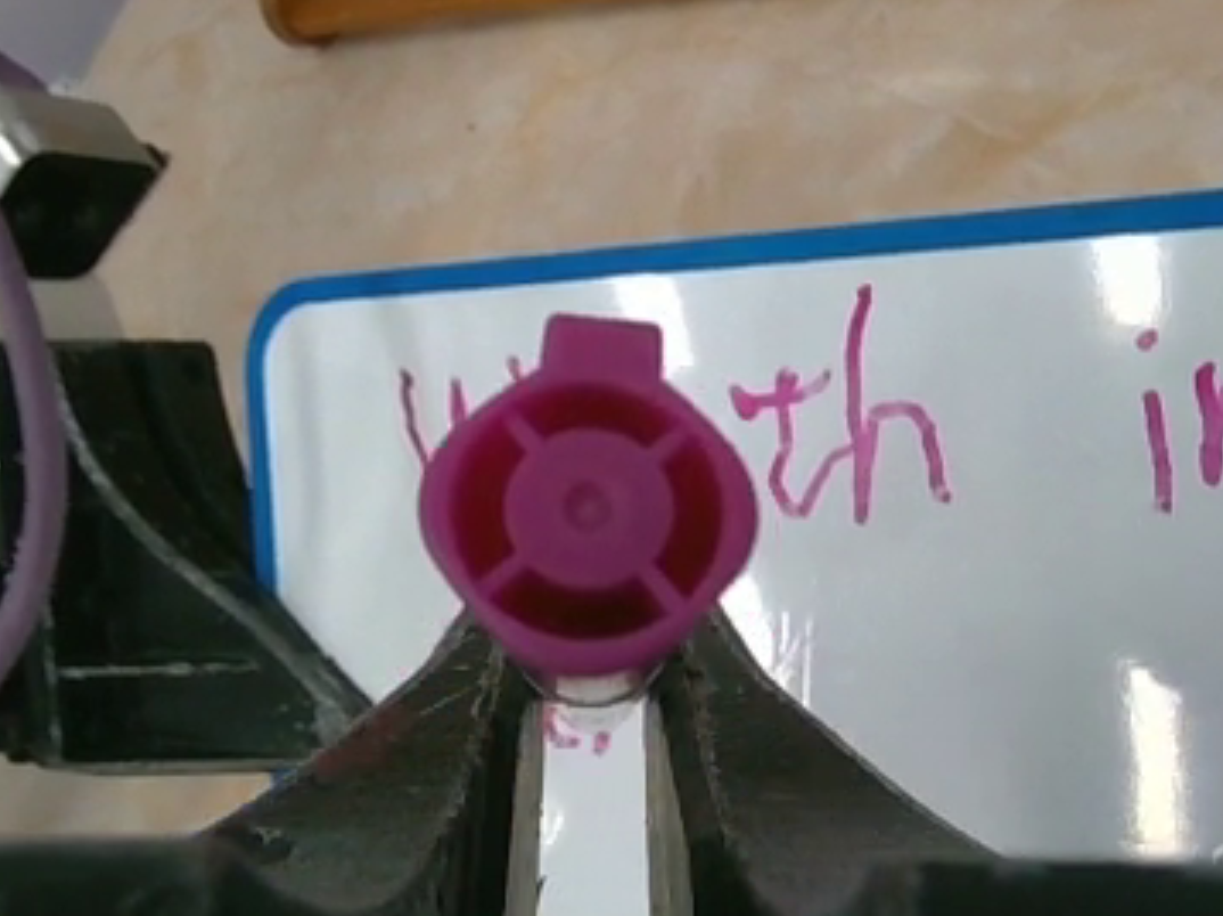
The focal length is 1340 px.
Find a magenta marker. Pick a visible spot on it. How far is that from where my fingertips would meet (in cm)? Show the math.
Where the fingertips would meet: at (605, 586), depth ≈ 14.9 cm
Magenta marker: at (589, 514), depth ≈ 7.6 cm
Forward = object depth − fingertip depth = 7.6 − 14.9 = -7.3 cm
Right of the fingertips ≈ 0.1 cm
Down from the fingertips ≈ -1.4 cm
Distance = √(forward² + right² + down²) = √((-7.3)² + 0.1² + (-1.4)²) = 7.4 cm
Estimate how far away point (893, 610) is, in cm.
22.6
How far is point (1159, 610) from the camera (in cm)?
20.1
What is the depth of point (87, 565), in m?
0.305
